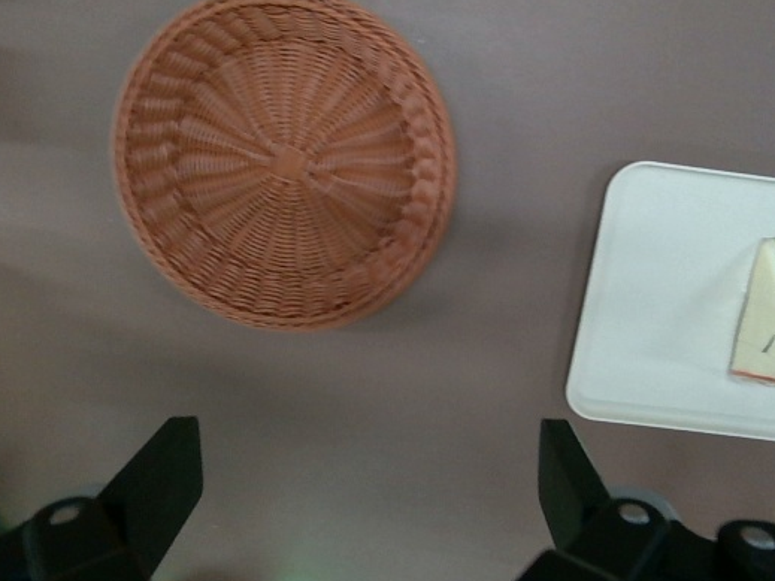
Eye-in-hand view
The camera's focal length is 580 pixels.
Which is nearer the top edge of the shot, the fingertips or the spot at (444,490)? the fingertips
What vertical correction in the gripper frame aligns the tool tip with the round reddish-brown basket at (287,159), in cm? up by 6.5 cm
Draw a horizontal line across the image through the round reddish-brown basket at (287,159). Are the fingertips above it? no
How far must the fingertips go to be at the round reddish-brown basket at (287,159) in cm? roughly 40.0 cm
